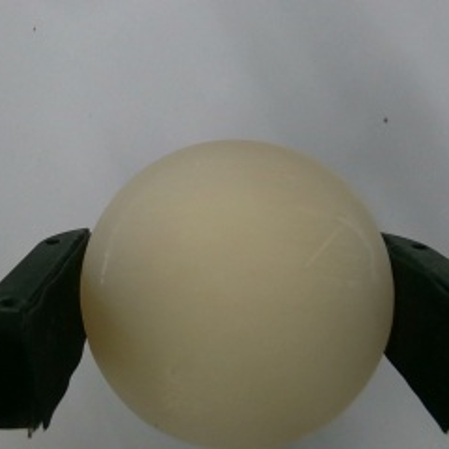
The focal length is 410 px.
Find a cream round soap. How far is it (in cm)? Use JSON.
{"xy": [236, 277], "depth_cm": 7.5}
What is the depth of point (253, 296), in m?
0.07
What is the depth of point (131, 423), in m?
0.14
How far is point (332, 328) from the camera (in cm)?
7.7
